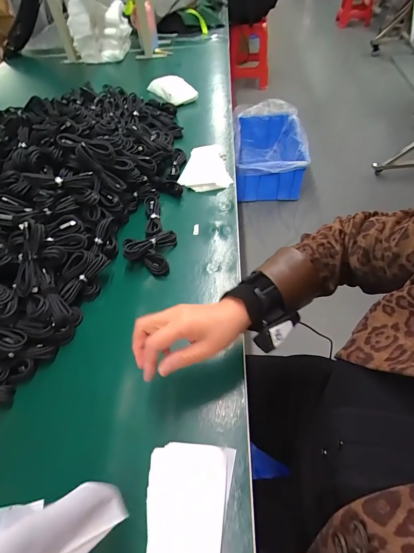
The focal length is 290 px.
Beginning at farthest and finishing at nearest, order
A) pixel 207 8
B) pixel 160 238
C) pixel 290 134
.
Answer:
pixel 290 134, pixel 207 8, pixel 160 238

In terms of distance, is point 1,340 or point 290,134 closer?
point 1,340

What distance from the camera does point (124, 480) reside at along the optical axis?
1.381 feet

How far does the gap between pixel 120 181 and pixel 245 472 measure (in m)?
0.547

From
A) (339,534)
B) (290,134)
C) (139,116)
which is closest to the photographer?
(339,534)

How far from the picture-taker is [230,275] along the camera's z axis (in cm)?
52.4

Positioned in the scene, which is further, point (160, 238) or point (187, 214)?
point (187, 214)

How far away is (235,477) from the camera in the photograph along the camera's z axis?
0.344 m

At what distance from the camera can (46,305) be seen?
0.431 metres

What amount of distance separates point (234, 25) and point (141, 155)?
223.7cm

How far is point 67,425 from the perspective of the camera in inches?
17.26

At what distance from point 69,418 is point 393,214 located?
1.726ft

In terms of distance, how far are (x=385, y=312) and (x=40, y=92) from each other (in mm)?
1679

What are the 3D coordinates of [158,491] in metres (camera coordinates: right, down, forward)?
(-0.057, 0.252, 0.339)

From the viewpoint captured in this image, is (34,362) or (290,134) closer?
(34,362)

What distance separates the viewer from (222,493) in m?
0.337

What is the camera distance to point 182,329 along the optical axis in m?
0.315

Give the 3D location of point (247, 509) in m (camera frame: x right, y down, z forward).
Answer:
(0.046, 0.261, 0.324)

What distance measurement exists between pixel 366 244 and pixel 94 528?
39.7 centimetres

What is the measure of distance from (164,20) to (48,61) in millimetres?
523

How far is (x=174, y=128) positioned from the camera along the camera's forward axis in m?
0.810

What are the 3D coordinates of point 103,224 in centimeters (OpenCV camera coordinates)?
(-20.1, -10.2, 56.0)

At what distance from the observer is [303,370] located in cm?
48.6
